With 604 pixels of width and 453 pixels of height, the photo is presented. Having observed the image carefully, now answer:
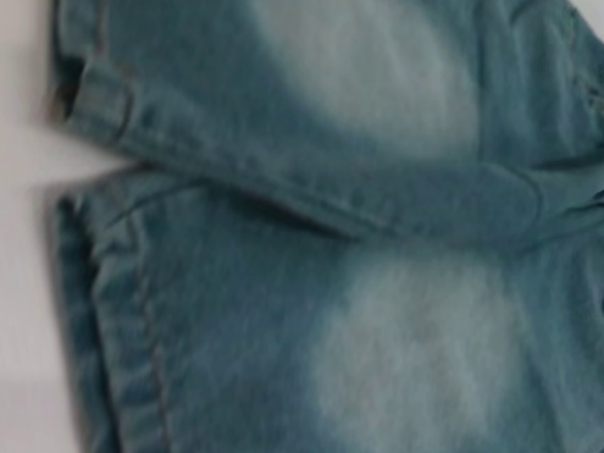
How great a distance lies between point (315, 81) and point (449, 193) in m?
0.075

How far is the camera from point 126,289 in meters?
0.212

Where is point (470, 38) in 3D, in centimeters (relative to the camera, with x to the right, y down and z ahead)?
(9.3, -10.4, 41.1)

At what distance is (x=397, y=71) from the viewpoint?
1.156 feet

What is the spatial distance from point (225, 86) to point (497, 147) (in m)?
0.202

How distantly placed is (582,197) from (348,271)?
0.665 feet

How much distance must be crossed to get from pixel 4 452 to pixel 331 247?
13.9 centimetres

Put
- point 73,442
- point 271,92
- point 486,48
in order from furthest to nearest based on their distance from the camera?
point 486,48 → point 271,92 → point 73,442

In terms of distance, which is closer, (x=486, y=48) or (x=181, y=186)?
(x=181, y=186)

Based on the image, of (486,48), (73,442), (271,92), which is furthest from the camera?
(486,48)

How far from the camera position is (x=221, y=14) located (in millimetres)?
270

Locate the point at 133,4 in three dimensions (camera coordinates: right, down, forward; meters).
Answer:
(-0.054, -0.071, 0.239)

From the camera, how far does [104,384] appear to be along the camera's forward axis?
205 mm

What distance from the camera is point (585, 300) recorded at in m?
0.456

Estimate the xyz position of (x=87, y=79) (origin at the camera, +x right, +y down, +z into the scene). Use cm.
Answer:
(-6.1, -4.2, 21.3)

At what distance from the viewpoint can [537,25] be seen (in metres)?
0.468

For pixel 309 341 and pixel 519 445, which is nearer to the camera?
pixel 309 341

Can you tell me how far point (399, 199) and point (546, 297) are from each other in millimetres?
167

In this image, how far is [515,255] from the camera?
40.0 cm

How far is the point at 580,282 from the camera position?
0.456m

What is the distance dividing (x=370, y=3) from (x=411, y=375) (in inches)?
6.73

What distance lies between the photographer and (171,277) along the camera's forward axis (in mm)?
225

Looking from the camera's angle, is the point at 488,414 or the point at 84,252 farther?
the point at 488,414
